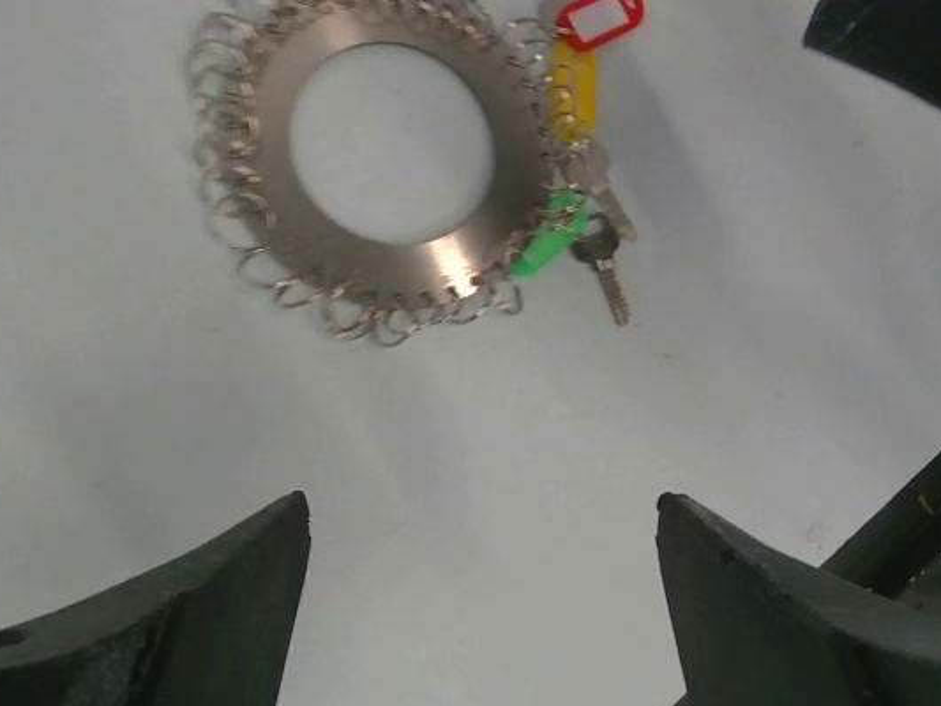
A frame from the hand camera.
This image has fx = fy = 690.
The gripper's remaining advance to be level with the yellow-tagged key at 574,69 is 243 mm.
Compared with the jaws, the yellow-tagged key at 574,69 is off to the right.
